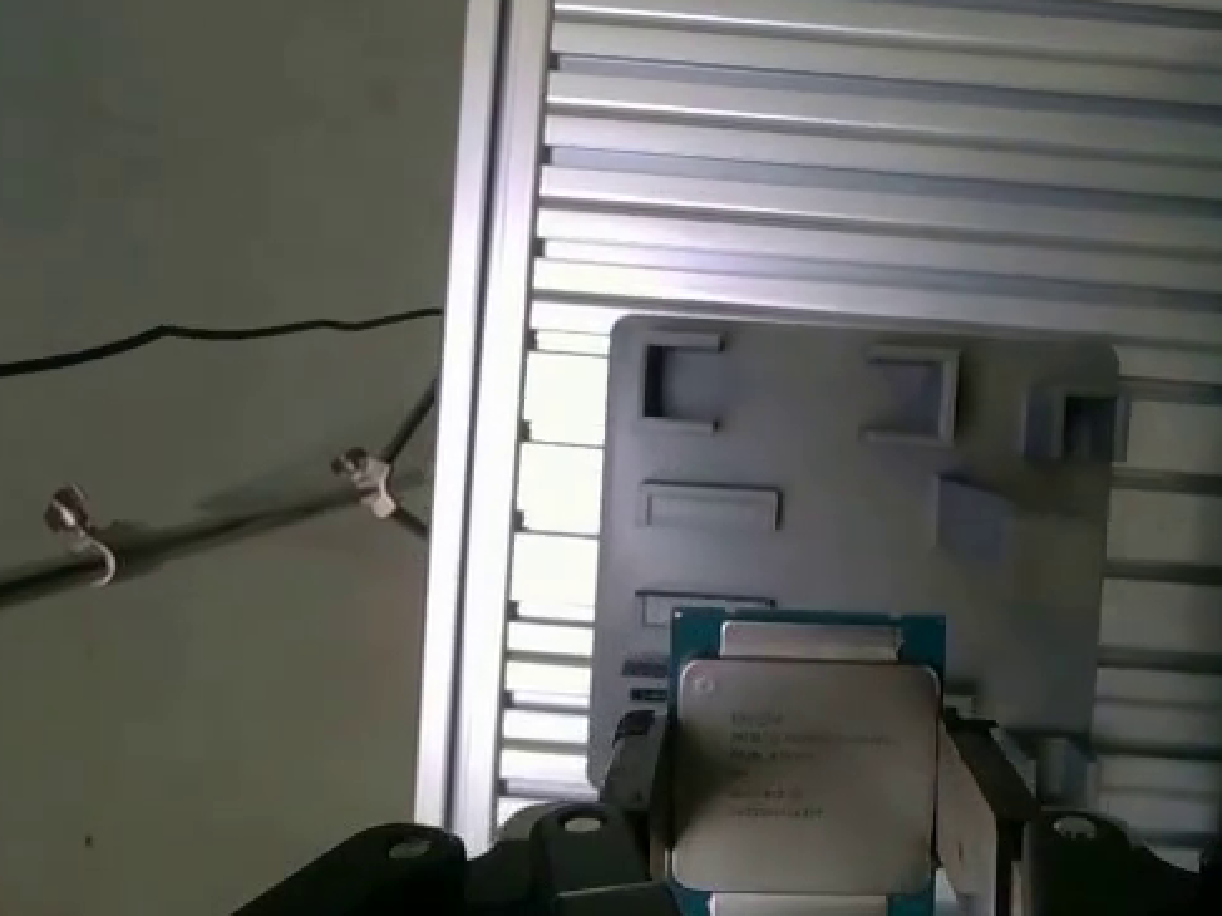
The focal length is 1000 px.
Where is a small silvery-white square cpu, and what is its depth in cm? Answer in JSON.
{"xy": [806, 759], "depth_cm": 15.9}
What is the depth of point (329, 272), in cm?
125.2
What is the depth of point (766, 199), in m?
0.427
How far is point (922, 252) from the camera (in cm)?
42.8
